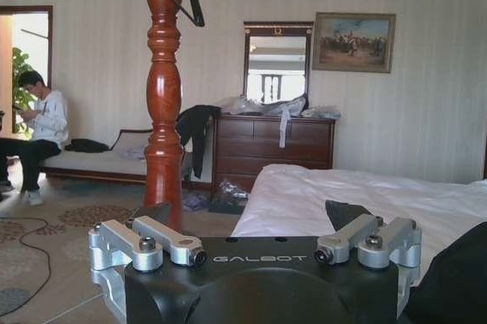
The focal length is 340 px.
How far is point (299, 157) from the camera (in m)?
3.264
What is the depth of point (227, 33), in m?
3.807
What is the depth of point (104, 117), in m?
4.065
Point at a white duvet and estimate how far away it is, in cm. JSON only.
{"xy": [286, 204], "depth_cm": 108.7}
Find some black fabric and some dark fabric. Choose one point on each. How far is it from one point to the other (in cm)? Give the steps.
Black fabric: pixel (192, 121), depth ~ 305.6 cm
Dark fabric: pixel (32, 151), depth ~ 327.1 cm
Difference in the image plane ~ 160.9 cm
Depth difference = 327.1 - 305.6 = 21.5 cm
Total distance = sqrt(difference in the image plane**2 + depth difference**2) = sqrt(160.9**2 + 21.5**2) = 162.3 cm
